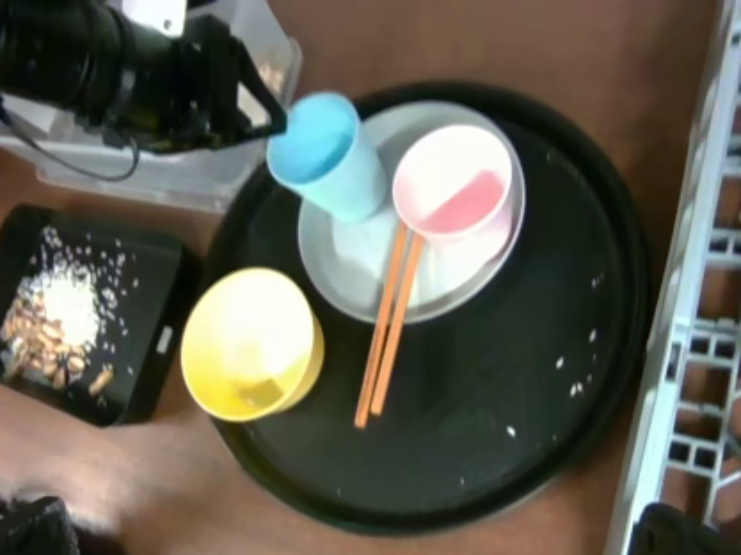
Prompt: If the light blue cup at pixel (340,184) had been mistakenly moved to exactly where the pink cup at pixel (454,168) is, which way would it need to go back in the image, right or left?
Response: Left.

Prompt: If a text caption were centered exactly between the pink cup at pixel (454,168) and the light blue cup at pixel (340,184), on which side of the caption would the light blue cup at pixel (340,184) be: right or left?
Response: Left.

